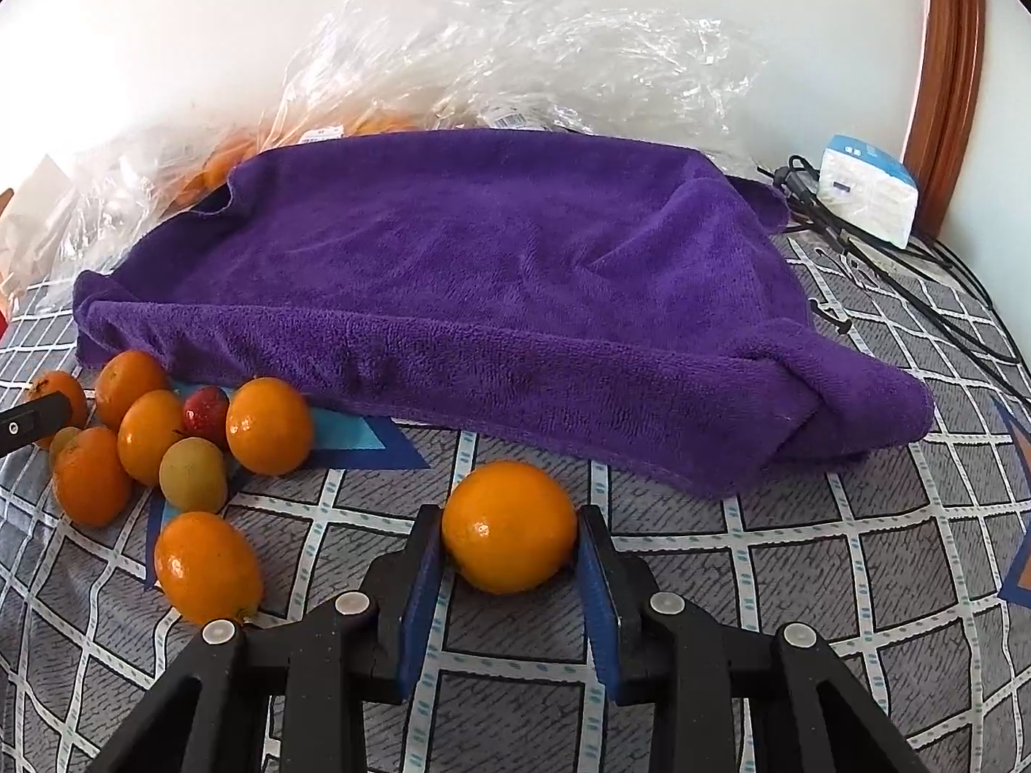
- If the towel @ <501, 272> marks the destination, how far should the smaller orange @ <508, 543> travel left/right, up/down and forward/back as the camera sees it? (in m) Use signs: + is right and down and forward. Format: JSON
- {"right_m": 0.00, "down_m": -0.09, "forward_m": 0.10}
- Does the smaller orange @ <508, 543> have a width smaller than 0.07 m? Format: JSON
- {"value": true}
